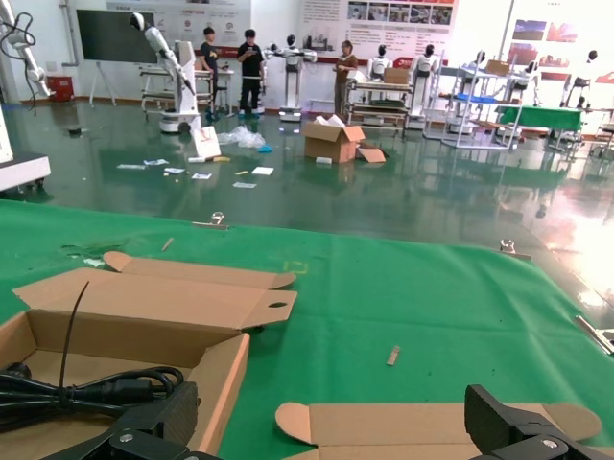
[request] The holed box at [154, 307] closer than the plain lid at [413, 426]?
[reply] no
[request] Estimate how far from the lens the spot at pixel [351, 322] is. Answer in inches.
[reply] 19.9
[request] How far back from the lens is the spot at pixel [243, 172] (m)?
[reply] 3.661
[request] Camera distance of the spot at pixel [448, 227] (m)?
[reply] 2.787
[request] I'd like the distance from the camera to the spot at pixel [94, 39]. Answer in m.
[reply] 5.478
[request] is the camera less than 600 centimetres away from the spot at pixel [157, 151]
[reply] yes
